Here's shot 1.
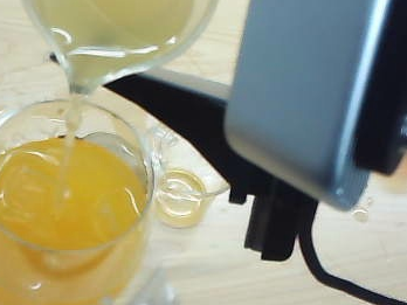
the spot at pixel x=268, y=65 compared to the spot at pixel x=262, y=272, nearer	the spot at pixel x=268, y=65
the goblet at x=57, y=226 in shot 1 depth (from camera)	0.19 m
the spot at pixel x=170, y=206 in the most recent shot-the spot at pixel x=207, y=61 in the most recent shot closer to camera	the spot at pixel x=170, y=206 in the most recent shot
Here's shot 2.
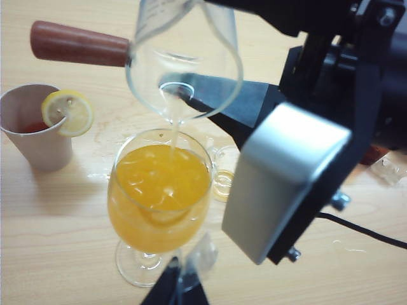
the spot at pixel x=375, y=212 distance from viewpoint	0.46 m
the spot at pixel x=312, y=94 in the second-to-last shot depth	0.09 m
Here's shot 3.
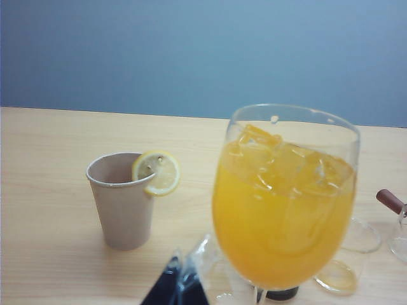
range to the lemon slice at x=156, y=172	0.30 m
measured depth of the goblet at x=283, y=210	0.13 m
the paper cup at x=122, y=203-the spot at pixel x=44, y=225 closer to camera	the paper cup at x=122, y=203
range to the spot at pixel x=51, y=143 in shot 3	0.58 m
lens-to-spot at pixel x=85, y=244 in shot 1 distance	0.19 m
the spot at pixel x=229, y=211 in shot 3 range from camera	0.15 m
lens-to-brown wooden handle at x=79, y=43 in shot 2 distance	0.14 m
